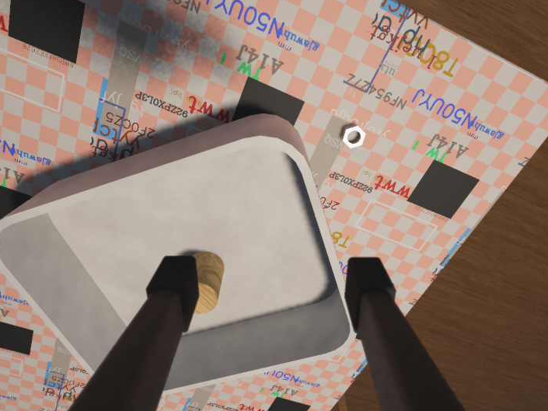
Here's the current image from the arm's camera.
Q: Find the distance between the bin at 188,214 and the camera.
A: about 374 millimetres
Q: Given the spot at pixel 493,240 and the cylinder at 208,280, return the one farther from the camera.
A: the spot at pixel 493,240
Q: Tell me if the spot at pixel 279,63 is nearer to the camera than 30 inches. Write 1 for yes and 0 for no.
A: 1
